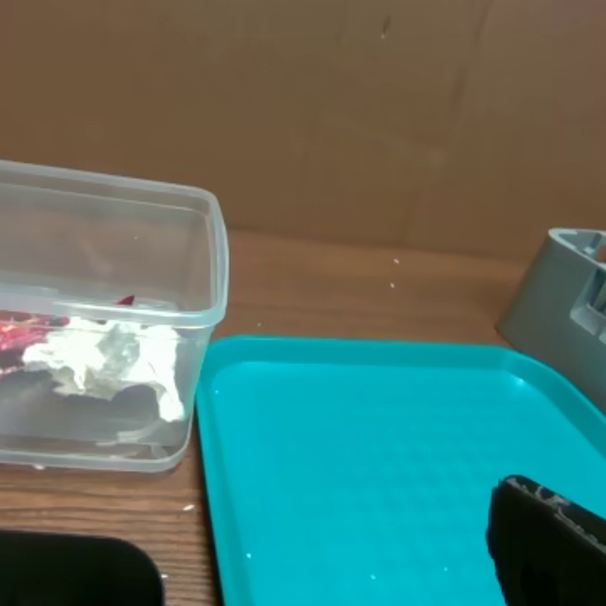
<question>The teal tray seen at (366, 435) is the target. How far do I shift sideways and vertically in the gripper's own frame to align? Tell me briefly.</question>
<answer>Go 0.090 metres right and 0.165 metres down.</answer>
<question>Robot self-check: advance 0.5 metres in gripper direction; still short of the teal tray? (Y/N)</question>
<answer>N</answer>
